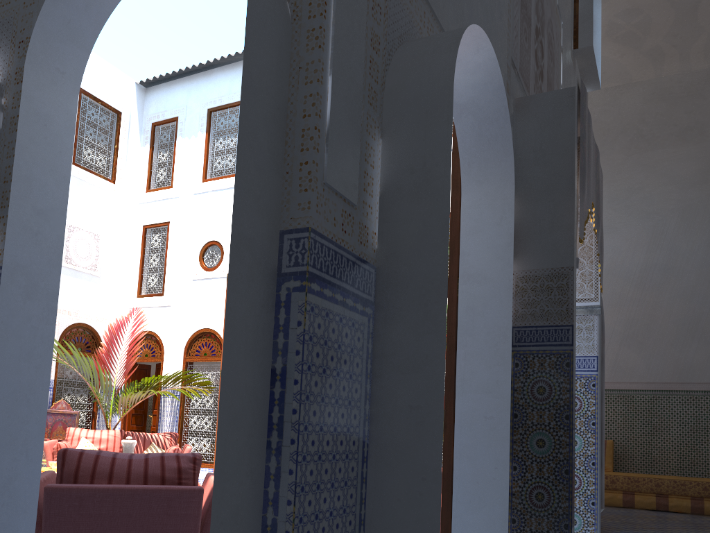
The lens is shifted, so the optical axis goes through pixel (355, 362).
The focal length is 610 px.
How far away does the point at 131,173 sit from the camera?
26.4 ft

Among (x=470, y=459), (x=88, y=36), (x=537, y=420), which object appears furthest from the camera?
(x=537, y=420)

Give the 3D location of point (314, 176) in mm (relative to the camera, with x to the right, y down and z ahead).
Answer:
(-80, -367, 1202)

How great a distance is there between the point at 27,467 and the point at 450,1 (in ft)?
6.08

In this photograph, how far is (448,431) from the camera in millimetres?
2254

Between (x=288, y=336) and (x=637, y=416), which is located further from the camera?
(x=637, y=416)

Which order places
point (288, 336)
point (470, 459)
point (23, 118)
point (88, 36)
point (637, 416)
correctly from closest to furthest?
point (288, 336)
point (23, 118)
point (88, 36)
point (470, 459)
point (637, 416)

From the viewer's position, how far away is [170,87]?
8.06 m

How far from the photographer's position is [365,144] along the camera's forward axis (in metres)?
1.41

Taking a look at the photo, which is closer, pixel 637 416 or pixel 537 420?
pixel 537 420

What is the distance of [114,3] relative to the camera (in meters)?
1.52

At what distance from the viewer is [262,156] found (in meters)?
1.17

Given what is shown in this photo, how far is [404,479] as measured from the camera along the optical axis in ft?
4.47

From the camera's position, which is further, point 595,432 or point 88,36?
point 595,432

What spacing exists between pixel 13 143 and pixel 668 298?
7184 millimetres

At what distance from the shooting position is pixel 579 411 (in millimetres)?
3610

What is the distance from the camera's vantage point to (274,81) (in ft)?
3.96

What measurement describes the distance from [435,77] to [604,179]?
23.1 feet

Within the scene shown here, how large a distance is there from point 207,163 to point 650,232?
551cm

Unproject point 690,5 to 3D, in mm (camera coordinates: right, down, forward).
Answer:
(3446, -3662, 6243)

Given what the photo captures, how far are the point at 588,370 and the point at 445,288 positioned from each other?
8.35 ft

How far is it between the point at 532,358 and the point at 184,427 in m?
5.53

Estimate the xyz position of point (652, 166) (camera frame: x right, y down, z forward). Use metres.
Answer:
(3.63, -2.39, 7.40)
